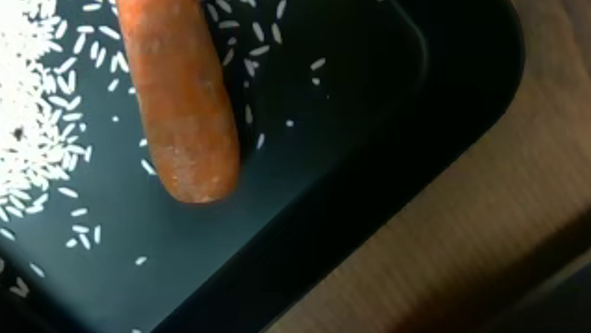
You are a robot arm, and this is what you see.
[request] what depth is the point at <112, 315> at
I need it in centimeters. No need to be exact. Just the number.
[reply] 21
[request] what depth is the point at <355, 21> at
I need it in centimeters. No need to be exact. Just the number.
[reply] 21
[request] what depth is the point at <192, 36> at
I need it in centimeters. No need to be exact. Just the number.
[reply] 18
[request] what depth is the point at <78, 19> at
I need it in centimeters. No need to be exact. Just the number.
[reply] 19
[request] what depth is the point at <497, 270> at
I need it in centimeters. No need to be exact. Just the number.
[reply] 24
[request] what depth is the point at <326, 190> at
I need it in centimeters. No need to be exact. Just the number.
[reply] 22
